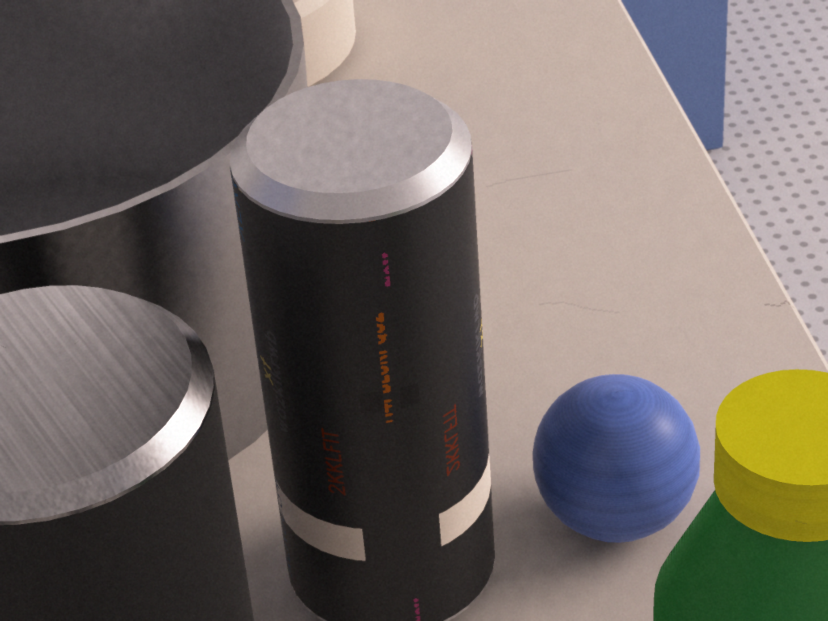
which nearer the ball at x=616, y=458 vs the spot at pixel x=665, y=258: The ball at x=616, y=458.
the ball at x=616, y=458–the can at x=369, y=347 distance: 8.6 cm.
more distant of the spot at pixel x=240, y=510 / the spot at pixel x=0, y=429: The spot at pixel x=240, y=510.
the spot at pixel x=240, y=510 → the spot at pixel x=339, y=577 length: 6.2 cm.
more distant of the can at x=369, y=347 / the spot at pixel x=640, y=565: The spot at pixel x=640, y=565.
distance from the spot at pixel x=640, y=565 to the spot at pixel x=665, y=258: 13.1 cm.
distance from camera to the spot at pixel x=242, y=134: 45.2 cm.
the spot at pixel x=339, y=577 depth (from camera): 49.5 cm.
